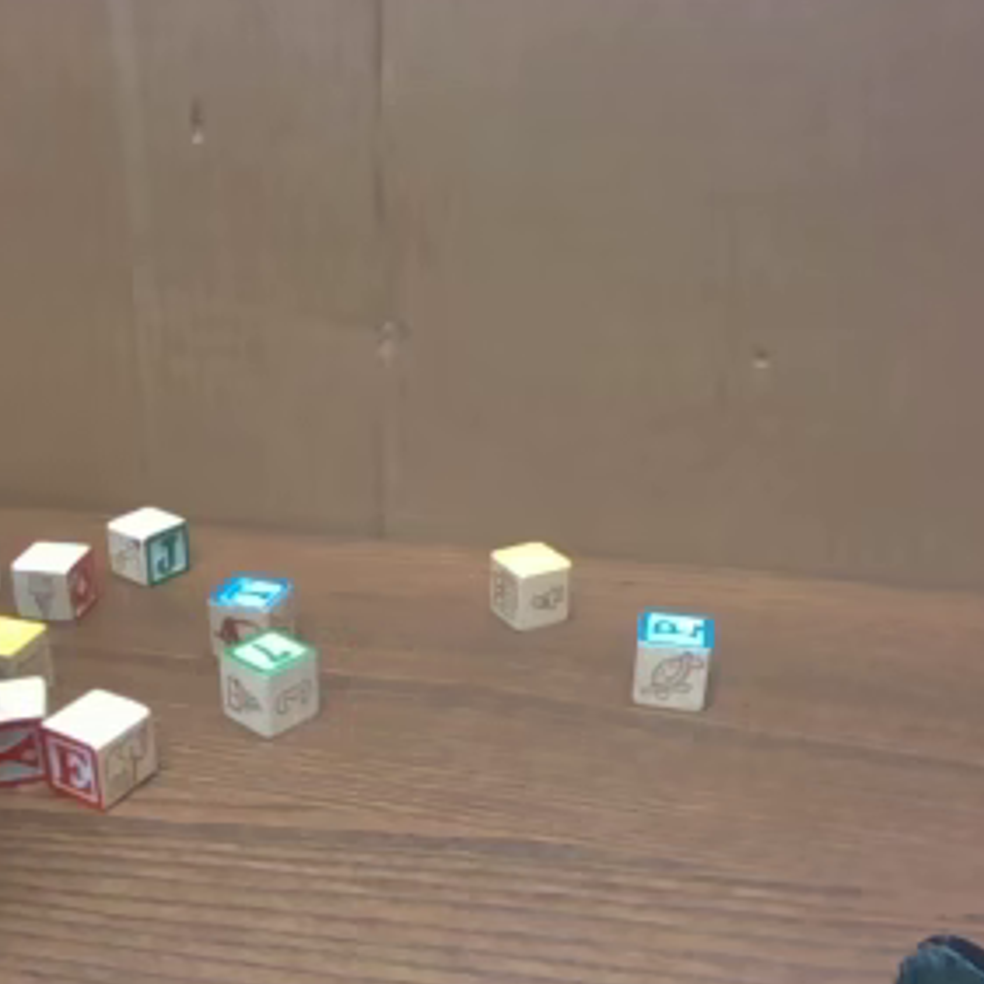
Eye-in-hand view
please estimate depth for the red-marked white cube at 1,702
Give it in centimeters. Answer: 43.7
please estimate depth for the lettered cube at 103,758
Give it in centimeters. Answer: 41.6
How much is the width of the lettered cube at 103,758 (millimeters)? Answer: 40
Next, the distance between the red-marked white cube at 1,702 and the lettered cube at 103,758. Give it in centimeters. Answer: 5.2
